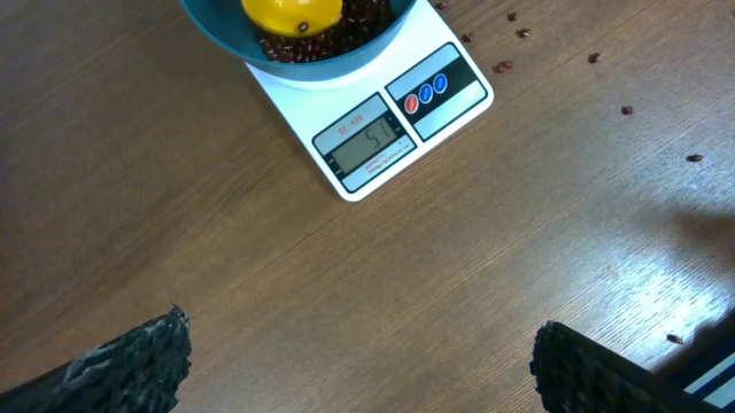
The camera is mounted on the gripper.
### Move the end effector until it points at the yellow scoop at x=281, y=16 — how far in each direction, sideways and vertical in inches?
Left by 2.6 in, then up by 3.1 in

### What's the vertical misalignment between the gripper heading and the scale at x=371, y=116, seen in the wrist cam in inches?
Up by 0.2 in

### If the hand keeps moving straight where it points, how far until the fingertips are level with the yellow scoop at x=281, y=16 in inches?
9.8 in

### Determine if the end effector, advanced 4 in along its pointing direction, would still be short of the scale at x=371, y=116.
Yes

